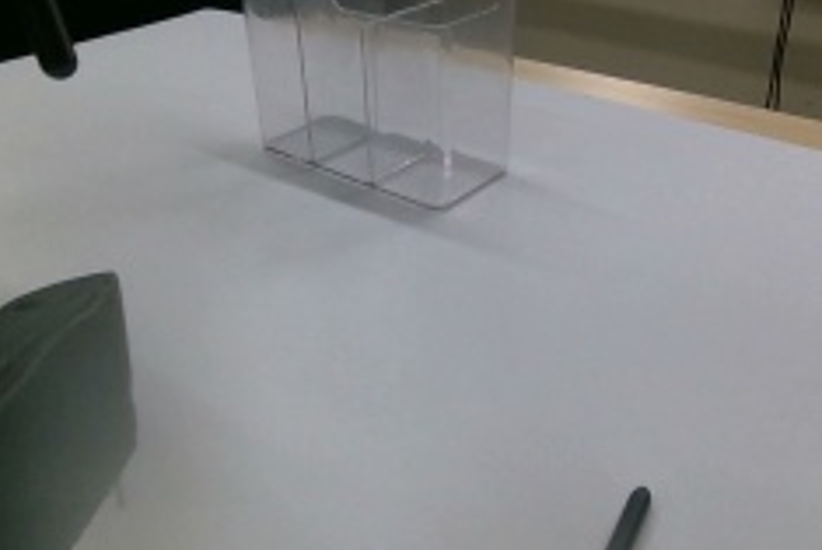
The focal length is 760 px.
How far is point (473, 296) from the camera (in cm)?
28.9
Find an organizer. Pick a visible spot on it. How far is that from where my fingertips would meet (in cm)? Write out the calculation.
Where the fingertips would meet: at (489, 291), depth ≈ 11.2 cm
Organizer: at (383, 22), depth ≈ 31.7 cm
Forward = object depth − fingertip depth = 31.7 − 11.2 = 20.5 cm
Right of the fingertips ≈ -2.8 cm
Down from the fingertips ≈ -10.0 cm
Distance = √(forward² + right² + down²) = √(20.5² + (-2.8)² + (-10.0)²) = 23.0 cm
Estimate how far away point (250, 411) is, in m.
0.238
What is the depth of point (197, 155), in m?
0.407
